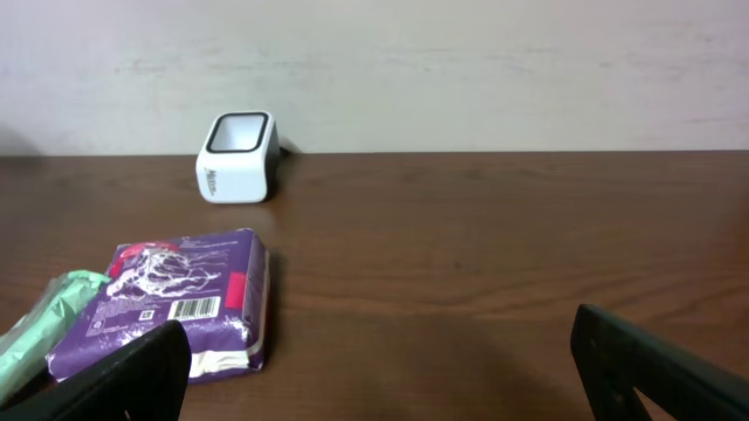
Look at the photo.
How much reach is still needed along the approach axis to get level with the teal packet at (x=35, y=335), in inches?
5.5 in
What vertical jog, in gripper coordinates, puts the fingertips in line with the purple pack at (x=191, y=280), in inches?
down: 3.7 in
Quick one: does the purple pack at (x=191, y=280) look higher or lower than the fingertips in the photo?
higher
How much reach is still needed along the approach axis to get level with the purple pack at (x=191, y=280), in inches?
6.3 in
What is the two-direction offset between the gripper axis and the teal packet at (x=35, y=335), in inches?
left: 9.7 in / down: 5.0 in
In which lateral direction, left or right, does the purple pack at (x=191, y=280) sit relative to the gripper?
left
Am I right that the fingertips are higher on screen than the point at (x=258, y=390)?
yes
